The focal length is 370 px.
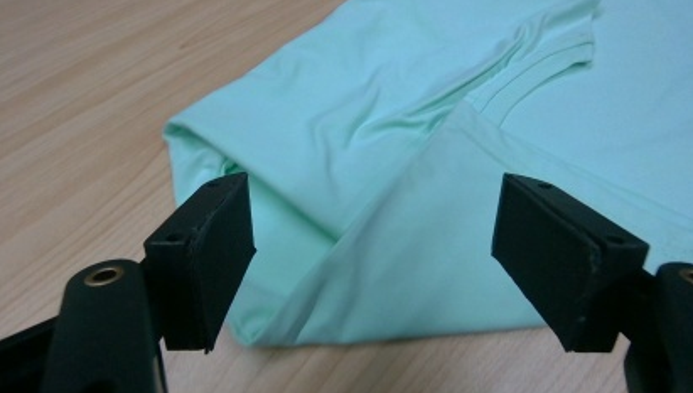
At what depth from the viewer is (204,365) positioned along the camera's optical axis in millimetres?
139

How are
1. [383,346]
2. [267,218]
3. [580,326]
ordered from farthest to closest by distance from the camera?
[267,218] > [383,346] > [580,326]

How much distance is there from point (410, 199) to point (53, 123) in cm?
20.7

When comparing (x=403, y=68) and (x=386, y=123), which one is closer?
(x=386, y=123)

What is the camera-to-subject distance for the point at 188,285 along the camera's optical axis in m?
0.069

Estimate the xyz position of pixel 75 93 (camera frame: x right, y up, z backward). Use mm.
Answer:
(-166, 63, -221)

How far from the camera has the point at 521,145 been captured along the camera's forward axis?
0.187 metres

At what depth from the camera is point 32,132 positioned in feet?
0.675

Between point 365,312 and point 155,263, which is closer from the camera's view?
point 155,263

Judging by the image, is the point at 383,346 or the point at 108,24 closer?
the point at 383,346

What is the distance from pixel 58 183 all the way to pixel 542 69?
10.78 inches

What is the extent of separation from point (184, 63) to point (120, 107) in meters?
0.048

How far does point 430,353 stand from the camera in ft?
0.453

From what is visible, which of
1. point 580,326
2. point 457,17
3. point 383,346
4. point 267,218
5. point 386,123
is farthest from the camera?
point 457,17

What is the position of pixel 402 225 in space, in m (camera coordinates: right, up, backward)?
(0.025, -0.013, -0.166)

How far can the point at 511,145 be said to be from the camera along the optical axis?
18.7cm

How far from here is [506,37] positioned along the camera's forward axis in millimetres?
231

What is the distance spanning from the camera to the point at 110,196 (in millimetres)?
180

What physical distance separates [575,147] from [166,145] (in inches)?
8.43

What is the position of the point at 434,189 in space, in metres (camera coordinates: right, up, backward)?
(0.042, 0.003, -0.175)

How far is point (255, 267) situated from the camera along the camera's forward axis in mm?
158

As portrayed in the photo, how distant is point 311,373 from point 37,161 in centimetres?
18.4

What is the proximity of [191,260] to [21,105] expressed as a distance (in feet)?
0.768
